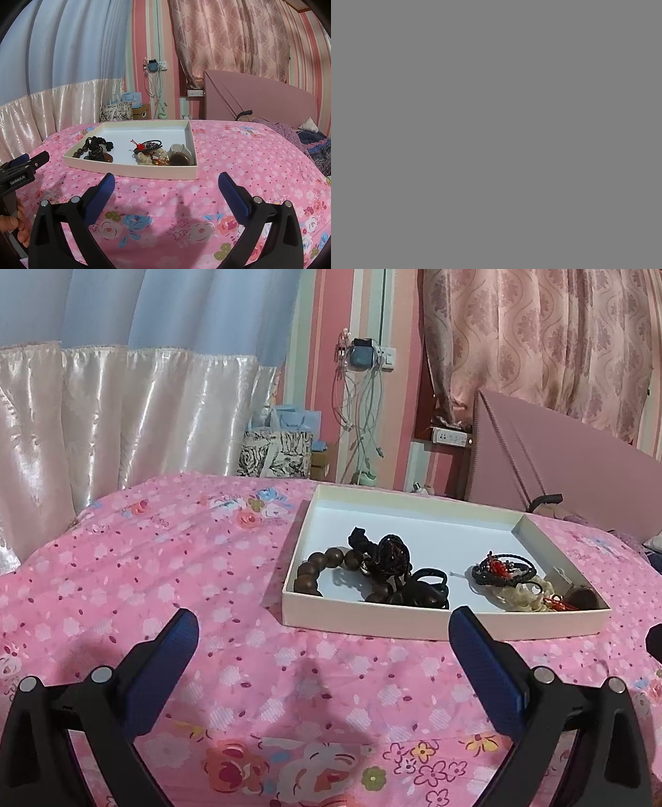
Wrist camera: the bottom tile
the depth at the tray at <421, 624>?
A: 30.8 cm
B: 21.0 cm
B
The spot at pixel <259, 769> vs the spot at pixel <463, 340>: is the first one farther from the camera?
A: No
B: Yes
A
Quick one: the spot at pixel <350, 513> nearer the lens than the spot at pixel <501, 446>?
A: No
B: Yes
B
